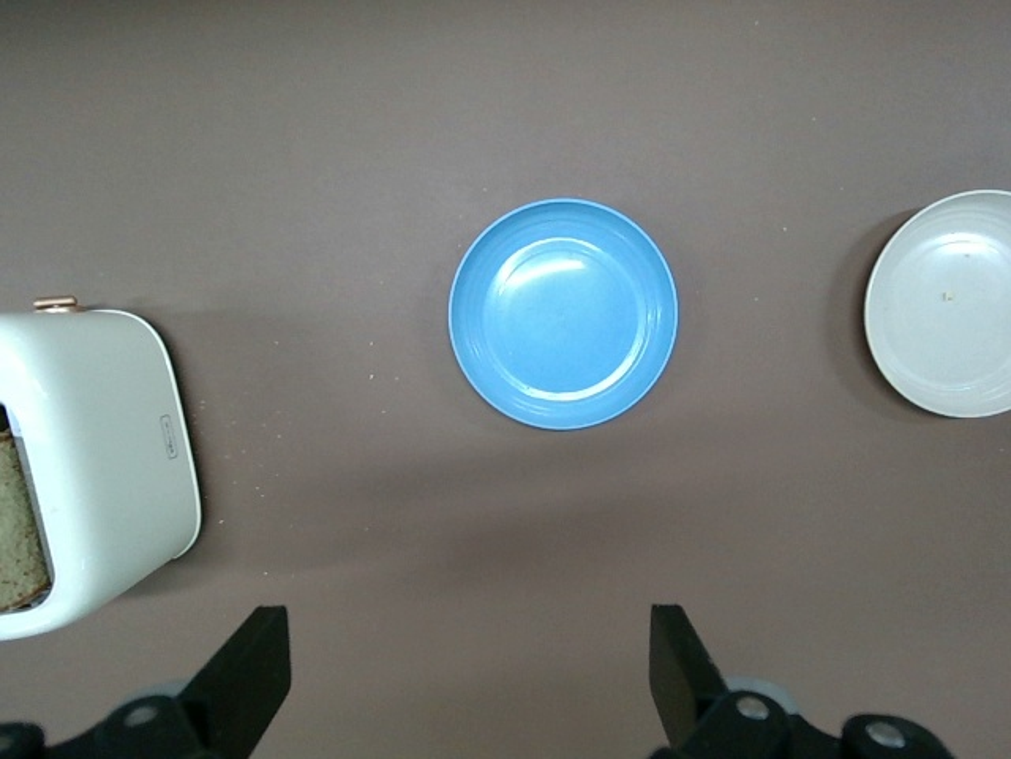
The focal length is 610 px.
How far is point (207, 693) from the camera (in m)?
0.114
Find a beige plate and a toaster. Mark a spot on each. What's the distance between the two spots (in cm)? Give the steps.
Beige plate: pixel (954, 305), depth ~ 54.5 cm
Toaster: pixel (89, 467), depth ~ 42.0 cm
Offset across the image ~ 70.3 cm
Depth offset = 54.5 - 42.0 = 12.5 cm
Distance = sqrt(offset across the image**2 + depth offset**2) = sqrt(70.3**2 + 12.5**2) = 71.4 cm
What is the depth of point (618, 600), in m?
0.583
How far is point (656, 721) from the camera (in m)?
0.598
